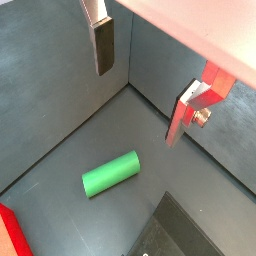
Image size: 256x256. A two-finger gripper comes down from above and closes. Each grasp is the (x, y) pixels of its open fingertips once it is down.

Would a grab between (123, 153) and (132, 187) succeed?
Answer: Yes

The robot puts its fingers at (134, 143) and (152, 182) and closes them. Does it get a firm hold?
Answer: No

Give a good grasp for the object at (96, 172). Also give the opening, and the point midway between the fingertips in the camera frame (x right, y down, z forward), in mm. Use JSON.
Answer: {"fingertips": [[108, 155], [122, 199]], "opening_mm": 72, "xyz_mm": [-19, 65, 291]}

